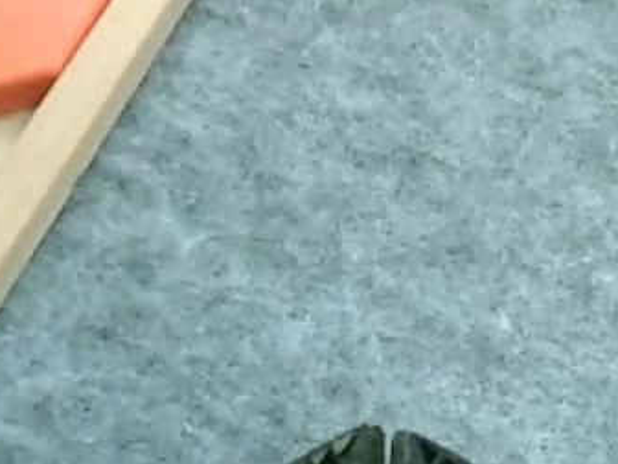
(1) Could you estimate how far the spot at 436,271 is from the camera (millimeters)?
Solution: 165 millimetres
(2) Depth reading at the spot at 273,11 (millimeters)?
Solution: 186 millimetres
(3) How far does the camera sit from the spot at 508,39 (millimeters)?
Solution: 186 millimetres
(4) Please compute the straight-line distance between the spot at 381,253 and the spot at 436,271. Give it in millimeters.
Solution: 12 millimetres
